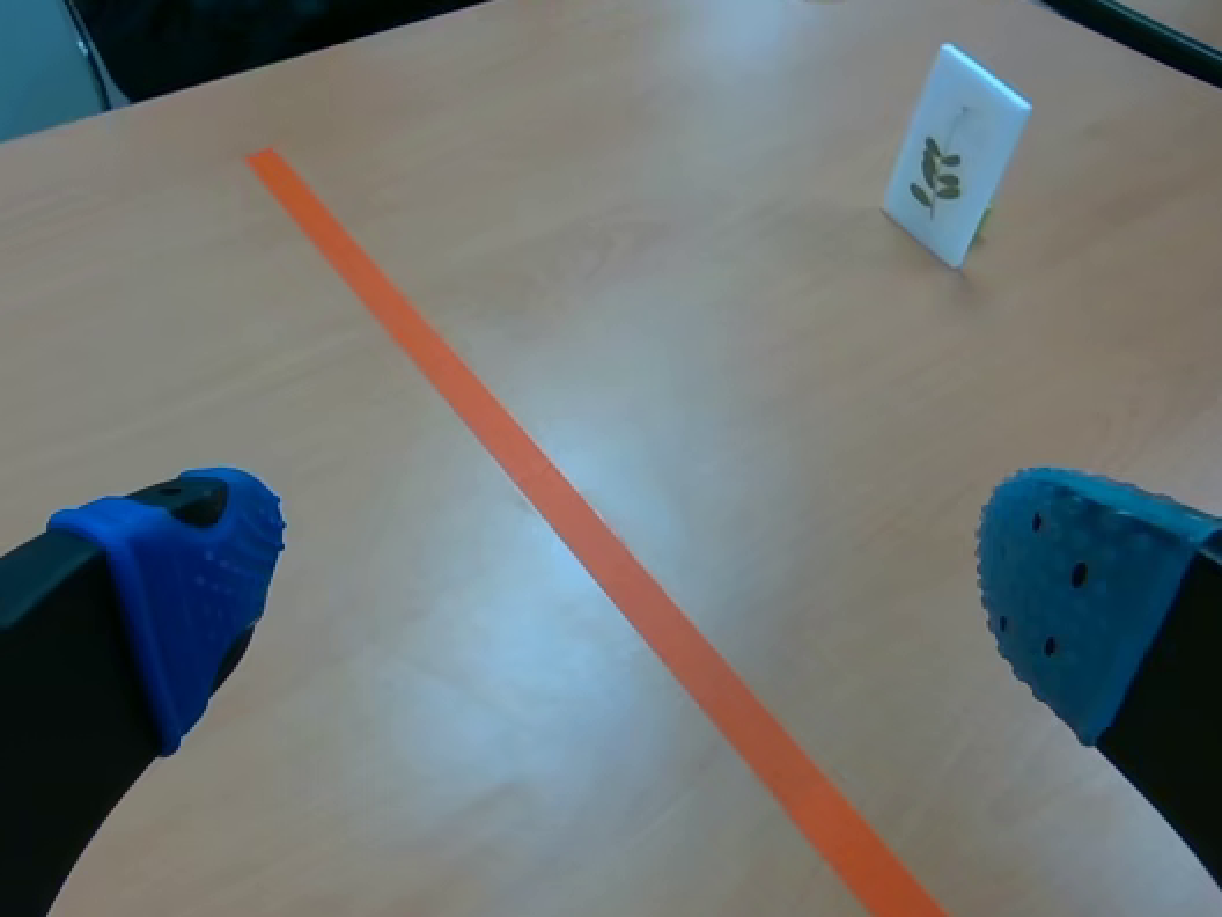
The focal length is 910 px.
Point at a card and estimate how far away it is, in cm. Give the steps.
Pixel: (970, 119)
Edge pixels: (918, 239), (989, 73)
Apparent size = √((989 − 918)² + (239 − 73)²) = 181 px
Actual size ≈ 8.7 cm
Distance from the camera = focal length × actual size ÷ apparent size = 910 × 8.7 ÷ 181 = 43.7 cm
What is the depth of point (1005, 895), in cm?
29.3
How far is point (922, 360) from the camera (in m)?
0.431
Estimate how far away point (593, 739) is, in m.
0.322
